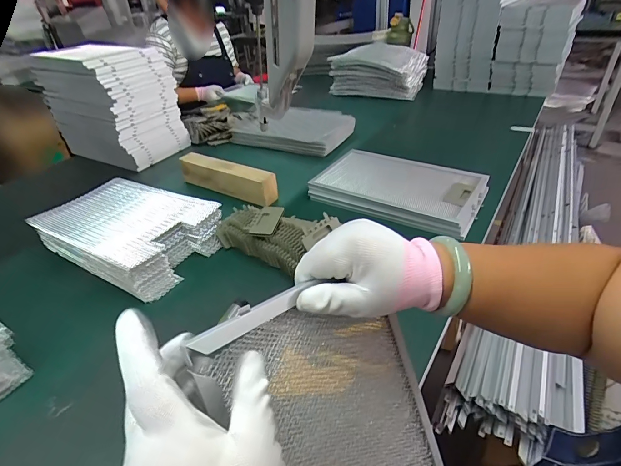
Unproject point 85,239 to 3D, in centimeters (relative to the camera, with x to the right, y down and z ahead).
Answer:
(-39.5, 1.2, 63.3)

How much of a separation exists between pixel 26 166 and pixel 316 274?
7.268 ft

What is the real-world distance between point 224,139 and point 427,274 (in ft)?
3.20

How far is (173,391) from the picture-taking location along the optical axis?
18.8 centimetres

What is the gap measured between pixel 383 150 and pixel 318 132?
55.7 cm

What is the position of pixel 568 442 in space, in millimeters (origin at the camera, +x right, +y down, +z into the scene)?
(167, 135, 233)

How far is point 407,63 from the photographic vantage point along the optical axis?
1.24 metres

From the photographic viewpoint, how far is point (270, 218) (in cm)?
66.0

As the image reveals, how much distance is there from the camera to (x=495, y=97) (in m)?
1.32

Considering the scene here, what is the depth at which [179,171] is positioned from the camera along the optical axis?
3.140 feet

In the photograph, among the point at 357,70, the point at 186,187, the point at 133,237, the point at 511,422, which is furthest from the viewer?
the point at 357,70

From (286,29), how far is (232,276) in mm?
476

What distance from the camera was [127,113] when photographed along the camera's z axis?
0.93m

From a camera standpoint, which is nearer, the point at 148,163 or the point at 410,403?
the point at 410,403

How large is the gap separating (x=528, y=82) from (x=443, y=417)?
118.7cm

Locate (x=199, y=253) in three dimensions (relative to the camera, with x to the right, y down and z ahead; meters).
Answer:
(-0.210, 0.039, 0.682)

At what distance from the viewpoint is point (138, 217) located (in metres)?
0.69

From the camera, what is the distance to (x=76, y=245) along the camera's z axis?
2.045 ft

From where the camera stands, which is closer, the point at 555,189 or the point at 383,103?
the point at 555,189

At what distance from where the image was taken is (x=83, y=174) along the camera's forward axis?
1.08 meters

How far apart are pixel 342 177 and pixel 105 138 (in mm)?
657

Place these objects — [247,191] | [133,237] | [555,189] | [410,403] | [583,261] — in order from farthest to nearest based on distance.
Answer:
[555,189] > [247,191] > [133,237] > [410,403] > [583,261]

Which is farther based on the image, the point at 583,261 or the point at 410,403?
the point at 410,403
